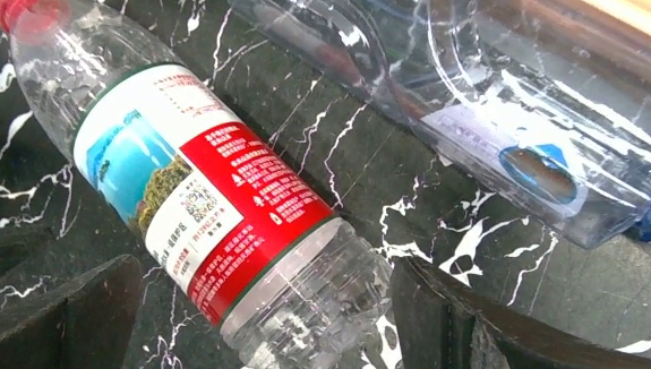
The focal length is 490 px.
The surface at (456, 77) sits 15 cm from the camera.
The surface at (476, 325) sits 9 cm from the camera.
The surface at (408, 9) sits 15 cm from the camera.
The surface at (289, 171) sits 18 cm from the camera.
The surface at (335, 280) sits 16 cm from the camera.
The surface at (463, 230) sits 20 cm from the camera.
